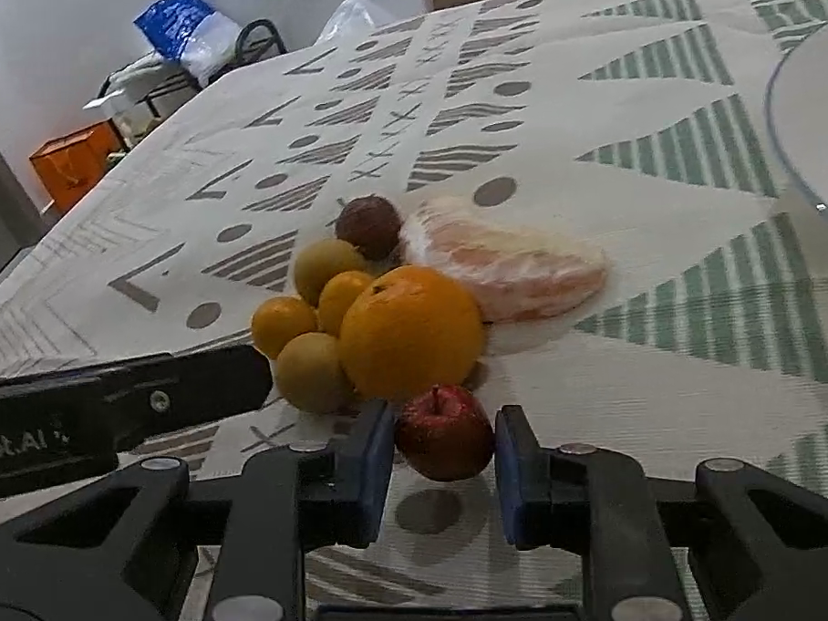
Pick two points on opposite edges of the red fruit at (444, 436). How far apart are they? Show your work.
Real span ~ 1.8 cm
Edges: (405, 458), (484, 414)
Apparent span = sqrt((484 - 405)**2 + (458 - 414)**2) = 90 px
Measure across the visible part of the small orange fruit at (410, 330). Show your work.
Real span ~ 4.1 cm
Edges: (340, 350), (478, 312)
Apparent span = sqrt((478 - 340)**2 + (350 - 312)**2) = 143 px
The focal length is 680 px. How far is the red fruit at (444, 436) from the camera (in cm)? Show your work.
Distance from the camera = focal length * real span / apparent span = 680 * 1.8 / 90 = 13.6 cm
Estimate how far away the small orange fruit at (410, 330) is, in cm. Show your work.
Distance from the camera = focal length * real span / apparent span = 680 * 4.1 / 143 = 19.5 cm
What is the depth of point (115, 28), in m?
1.955
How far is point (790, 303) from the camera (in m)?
0.178
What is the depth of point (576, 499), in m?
0.092
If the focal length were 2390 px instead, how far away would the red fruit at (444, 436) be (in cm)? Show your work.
Distance from the camera = focal length * real span / apparent span = 2390 * 1.8 / 90 = 47.8 cm
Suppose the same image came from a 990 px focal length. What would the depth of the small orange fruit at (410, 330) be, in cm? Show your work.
Distance from the camera = focal length * real span / apparent span = 990 * 4.1 / 143 = 28.4 cm
